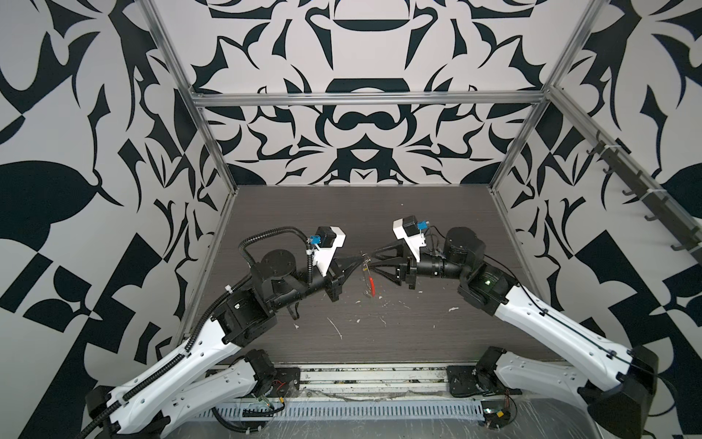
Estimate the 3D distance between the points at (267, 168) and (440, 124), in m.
0.731
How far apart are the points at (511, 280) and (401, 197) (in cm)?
76.6
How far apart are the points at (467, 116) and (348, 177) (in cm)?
53.1
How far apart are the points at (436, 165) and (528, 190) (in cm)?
35.9
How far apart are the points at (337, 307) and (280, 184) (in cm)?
64.0
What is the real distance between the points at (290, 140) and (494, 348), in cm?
96.1
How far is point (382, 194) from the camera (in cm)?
125.9
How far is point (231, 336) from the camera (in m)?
0.443
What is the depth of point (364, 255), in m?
0.598
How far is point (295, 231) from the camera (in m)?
0.467
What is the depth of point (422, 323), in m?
0.857
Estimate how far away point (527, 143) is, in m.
1.064
